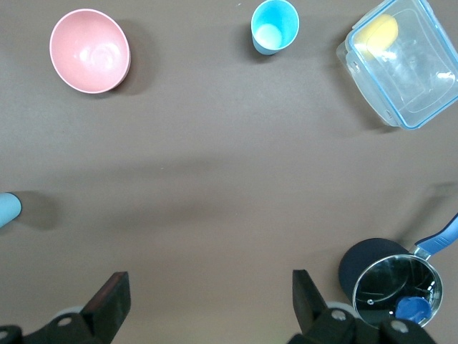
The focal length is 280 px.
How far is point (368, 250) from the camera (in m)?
0.549
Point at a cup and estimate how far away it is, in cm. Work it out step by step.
Position in the image: (10, 203)
Edge pixels: (10, 193), (10, 221)
Apparent size = 221 − 193 = 28 px
Actual size ≈ 5.5 cm
Distance from the camera = focal length × actual size ÷ apparent size = 280 × 5.5 ÷ 28 = 55.0 cm
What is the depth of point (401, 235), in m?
0.588
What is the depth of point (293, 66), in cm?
52.2
